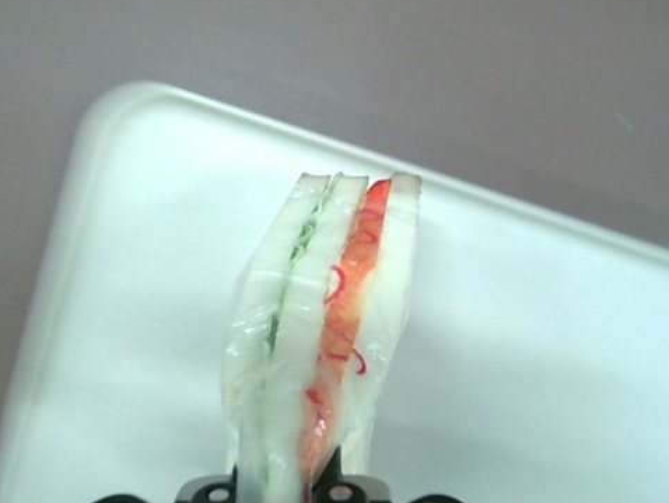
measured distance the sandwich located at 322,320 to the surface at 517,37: 19 centimeters
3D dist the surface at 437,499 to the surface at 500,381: 16 centimeters
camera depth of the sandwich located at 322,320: 14 centimeters
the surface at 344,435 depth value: 13 centimeters
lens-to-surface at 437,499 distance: 11 centimeters
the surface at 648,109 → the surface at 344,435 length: 22 centimeters
